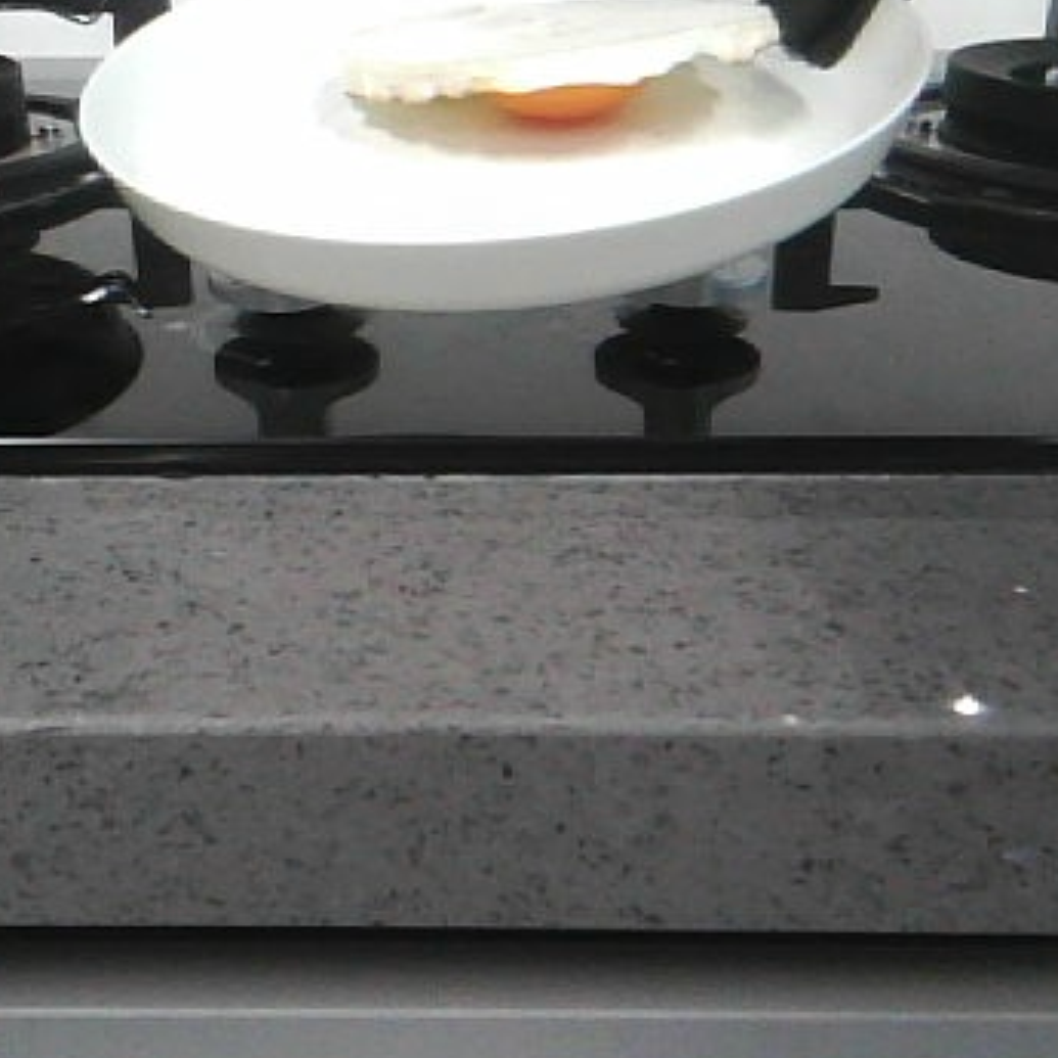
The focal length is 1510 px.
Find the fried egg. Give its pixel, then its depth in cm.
(547, 59), 30.4 cm
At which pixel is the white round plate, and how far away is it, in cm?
(219, 93), 37.6 cm
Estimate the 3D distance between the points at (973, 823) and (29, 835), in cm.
15.0
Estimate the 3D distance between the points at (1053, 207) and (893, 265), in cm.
37.1
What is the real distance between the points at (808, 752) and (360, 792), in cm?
7.0
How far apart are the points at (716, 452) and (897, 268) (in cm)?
55.6
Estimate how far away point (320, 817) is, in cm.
23.9
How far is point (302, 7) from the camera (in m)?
0.400
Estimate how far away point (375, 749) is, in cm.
23.4
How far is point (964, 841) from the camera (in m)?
0.239
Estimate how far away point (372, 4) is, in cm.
40.8
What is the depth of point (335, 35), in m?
0.784
